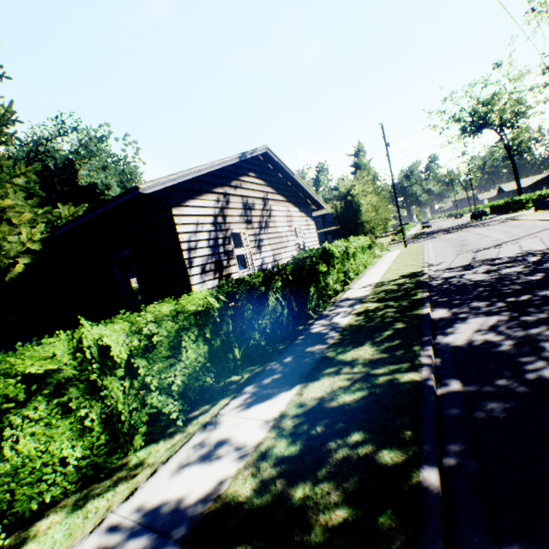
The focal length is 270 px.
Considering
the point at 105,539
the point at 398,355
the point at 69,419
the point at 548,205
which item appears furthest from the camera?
the point at 548,205

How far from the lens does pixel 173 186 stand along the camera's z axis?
722 cm

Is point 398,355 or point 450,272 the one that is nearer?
point 398,355

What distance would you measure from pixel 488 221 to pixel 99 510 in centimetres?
4696

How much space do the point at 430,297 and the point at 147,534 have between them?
29.6 feet

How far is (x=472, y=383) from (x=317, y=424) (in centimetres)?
240

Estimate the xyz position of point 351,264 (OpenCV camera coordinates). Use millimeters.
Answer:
(4189, -538, 14977)

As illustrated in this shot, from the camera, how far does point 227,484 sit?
123 inches

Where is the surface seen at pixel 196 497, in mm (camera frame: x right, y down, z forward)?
(-867, 2469, 3033)

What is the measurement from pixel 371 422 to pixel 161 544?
8.51 feet

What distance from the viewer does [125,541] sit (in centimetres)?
271

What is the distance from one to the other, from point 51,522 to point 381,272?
15.2 m

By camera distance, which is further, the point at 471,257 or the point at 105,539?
the point at 471,257

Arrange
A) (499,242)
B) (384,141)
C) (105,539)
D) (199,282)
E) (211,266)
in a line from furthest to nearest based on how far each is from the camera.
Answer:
(384,141) → (499,242) → (211,266) → (199,282) → (105,539)

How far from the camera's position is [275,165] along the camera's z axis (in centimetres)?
1223

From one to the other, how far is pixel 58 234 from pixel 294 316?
703cm

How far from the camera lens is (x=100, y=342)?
378 cm

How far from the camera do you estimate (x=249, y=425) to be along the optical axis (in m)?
4.14

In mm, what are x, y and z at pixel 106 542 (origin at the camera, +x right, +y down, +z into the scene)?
(-1678, 2682, 2746)

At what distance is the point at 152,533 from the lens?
108 inches

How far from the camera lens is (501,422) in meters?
3.23

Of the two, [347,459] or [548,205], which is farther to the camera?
[548,205]

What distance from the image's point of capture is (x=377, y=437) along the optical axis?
3.28m
